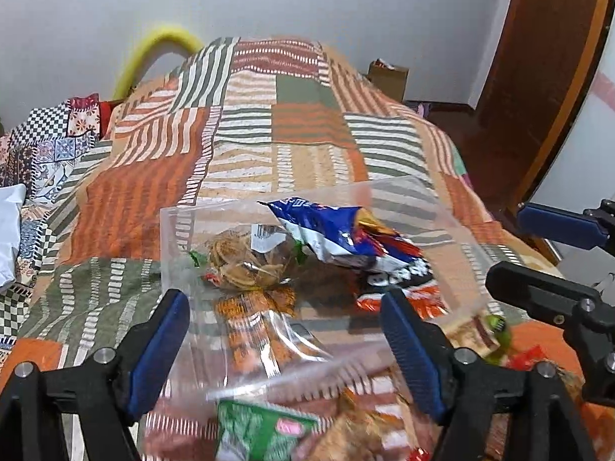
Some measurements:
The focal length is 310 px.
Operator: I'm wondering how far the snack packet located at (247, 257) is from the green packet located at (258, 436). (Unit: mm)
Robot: The vector from the green packet located at (258, 436) to the snack packet located at (247, 257) has a length of 138mm.
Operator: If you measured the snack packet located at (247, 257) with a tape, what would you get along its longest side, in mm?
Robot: End to end, the snack packet located at (247, 257) spans about 89mm.
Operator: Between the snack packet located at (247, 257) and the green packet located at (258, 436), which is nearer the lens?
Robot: Of the green packet located at (258, 436) and the snack packet located at (247, 257), the shallower in depth is the green packet.
